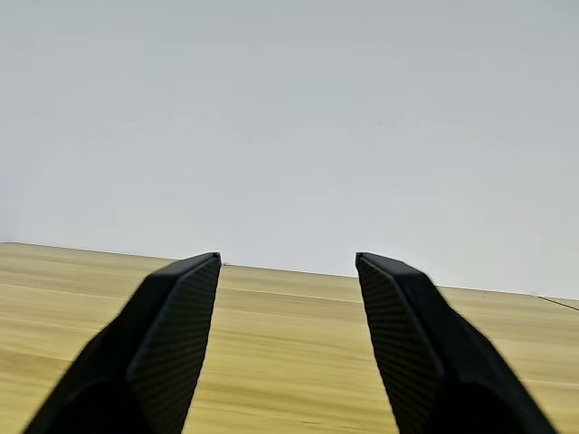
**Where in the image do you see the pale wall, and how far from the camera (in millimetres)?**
(289, 109), 665 millimeters

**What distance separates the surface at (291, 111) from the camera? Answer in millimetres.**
665 millimeters

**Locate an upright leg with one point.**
I don't see any upright leg in this image.

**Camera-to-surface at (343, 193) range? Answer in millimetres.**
679 millimeters

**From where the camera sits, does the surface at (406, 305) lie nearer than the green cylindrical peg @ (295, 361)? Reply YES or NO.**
I don't see a green cylindrical peg.

